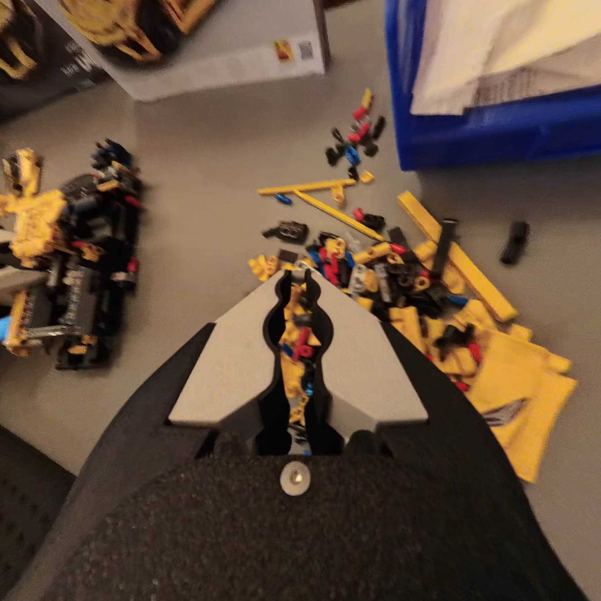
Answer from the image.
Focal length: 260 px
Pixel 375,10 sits 226 millimetres from the camera.
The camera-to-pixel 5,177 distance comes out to 407 millimetres.
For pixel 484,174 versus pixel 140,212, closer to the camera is pixel 484,174.
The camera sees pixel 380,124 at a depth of 199 millimetres.
